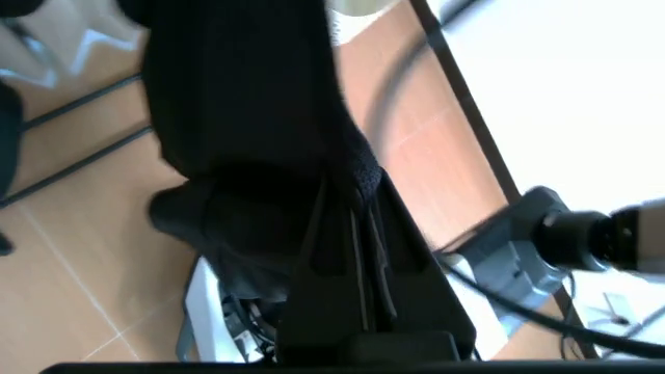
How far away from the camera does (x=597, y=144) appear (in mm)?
1275

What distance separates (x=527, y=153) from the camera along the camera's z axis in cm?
153.7

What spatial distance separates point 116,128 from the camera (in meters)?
1.09

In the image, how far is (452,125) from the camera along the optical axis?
163.2 cm

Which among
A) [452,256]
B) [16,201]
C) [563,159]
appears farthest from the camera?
[563,159]

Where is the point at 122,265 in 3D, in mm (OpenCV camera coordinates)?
(-656, 252, 1079)

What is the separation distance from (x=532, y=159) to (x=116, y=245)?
5.549ft

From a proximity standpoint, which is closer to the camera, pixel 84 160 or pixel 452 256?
pixel 452 256

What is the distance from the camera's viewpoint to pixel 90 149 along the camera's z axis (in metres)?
1.06

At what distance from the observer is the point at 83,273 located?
1.04 meters

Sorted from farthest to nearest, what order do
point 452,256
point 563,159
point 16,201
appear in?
point 563,159 → point 16,201 → point 452,256

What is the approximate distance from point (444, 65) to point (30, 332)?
1.84m

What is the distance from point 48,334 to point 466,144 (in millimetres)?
1755

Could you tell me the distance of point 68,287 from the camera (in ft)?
3.35

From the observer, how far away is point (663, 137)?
3.631 feet

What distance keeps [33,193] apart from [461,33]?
1.67 metres

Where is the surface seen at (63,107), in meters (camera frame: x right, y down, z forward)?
(-0.811, -0.243, 1.040)

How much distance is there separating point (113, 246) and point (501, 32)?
1597mm

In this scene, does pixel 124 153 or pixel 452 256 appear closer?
pixel 452 256

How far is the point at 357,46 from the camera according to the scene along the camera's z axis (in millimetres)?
1455

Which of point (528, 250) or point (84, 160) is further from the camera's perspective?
point (84, 160)

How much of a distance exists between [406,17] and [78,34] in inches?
50.47

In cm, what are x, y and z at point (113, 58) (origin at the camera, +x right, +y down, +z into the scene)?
(-70.0, -41.8, 110.7)
